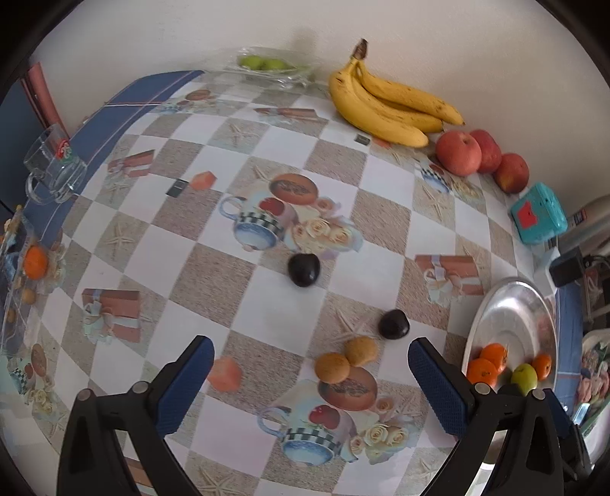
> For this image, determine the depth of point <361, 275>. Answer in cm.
21.4 centimeters
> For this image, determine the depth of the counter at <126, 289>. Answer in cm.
18.1 centimeters
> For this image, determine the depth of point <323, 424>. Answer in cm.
16.3 centimeters
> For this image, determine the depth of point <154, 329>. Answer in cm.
17.4 centimeters
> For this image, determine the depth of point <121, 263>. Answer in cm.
18.9 centimeters
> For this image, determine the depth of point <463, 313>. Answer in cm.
21.2 centimeters
